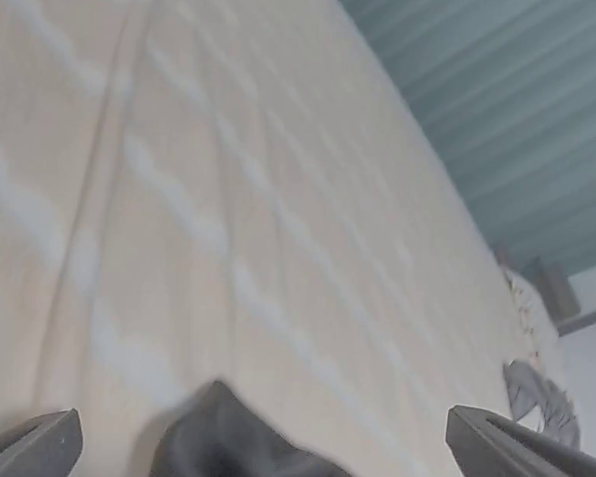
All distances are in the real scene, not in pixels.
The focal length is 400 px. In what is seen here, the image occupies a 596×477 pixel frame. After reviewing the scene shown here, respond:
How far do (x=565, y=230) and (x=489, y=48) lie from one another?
0.92 m

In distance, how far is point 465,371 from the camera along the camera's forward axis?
1.646 ft

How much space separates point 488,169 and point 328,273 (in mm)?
1535

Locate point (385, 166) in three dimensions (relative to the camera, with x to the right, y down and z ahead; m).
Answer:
(0.124, -0.101, 0.556)

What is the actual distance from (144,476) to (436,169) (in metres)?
1.07

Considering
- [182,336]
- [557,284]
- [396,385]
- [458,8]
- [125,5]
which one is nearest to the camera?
[182,336]

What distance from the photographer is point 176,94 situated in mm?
219

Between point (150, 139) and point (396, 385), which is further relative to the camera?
point (396, 385)

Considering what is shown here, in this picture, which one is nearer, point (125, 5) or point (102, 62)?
point (102, 62)

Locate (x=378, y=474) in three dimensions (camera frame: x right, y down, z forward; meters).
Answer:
(0.055, 0.155, 0.241)

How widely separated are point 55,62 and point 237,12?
257 mm

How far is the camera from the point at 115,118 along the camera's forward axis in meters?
0.17

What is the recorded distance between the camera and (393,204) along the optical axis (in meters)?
0.51

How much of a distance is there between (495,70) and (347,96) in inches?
43.96

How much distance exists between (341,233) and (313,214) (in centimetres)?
4.2

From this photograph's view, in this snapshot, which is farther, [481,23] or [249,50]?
[481,23]

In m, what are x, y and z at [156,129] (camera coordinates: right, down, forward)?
(-0.073, -0.056, 0.193)

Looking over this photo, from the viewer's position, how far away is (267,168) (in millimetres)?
276

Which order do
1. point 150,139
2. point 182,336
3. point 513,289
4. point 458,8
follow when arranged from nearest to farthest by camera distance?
point 182,336, point 150,139, point 458,8, point 513,289

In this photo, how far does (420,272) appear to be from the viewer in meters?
0.49

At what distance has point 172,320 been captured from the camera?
15.7cm

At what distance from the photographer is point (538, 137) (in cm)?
145.6

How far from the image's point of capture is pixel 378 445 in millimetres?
254
